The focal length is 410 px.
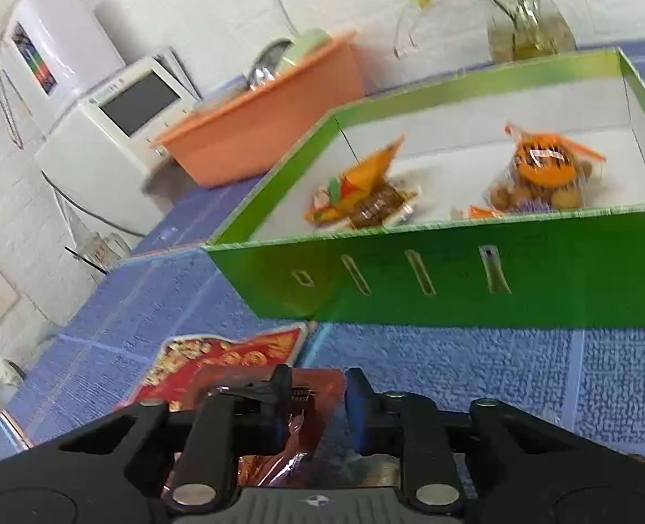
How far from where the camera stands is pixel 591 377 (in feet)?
0.482

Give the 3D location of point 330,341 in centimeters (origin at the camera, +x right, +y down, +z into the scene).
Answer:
(0.5, 4.8, 24.6)

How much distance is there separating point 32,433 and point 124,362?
0.516 feet

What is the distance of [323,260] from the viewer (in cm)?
21.5

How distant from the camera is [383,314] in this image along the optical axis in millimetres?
227

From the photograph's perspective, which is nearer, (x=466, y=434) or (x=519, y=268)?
(x=466, y=434)

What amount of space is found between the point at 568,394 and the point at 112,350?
1.325ft

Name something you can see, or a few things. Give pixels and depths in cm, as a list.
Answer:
- green box (512, 289): 16.9 cm

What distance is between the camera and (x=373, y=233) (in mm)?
184

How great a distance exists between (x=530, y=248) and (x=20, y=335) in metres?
1.175

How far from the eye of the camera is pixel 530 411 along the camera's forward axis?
0.152 m

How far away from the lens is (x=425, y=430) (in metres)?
0.076

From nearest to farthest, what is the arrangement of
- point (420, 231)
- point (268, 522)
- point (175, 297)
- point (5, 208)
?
point (268, 522) < point (420, 231) < point (175, 297) < point (5, 208)

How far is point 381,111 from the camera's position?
358mm

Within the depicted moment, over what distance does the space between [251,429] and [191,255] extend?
400mm

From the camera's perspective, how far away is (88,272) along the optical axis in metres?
1.073

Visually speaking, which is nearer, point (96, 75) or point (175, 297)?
point (175, 297)

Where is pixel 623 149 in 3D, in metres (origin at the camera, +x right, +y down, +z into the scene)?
(0.221, -0.084, 0.238)
